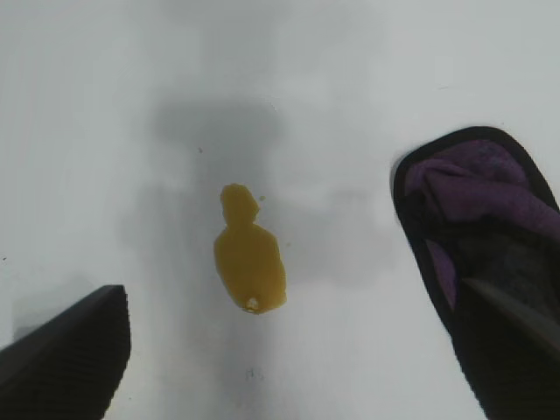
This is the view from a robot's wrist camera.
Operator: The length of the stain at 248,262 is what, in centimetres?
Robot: 9cm.
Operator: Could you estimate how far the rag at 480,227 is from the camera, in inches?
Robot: 10in.
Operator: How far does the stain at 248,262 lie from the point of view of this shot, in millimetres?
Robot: 291mm.
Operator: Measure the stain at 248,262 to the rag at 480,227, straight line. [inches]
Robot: 6in.
